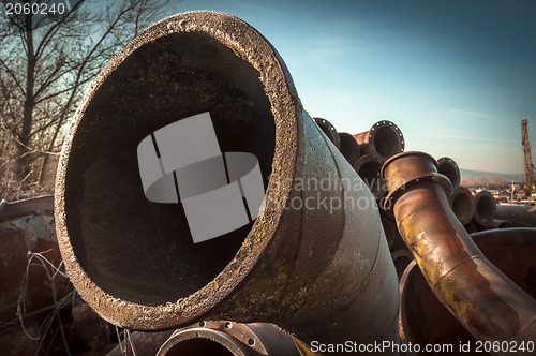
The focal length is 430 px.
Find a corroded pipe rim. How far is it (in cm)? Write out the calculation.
Position in the image: (276, 184)
Edges: (136, 328), (252, 28)
Size in the image = √((252 - 136)² + (328 - 28)²) = 322 px
Physical size ≈ 75.3 cm
Distance from the camera = focal length · physical size / size in the image = 430 · 75.3 / 322 = 100.6 cm
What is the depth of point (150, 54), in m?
1.245
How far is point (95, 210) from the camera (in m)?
1.348
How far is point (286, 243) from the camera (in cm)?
94.0
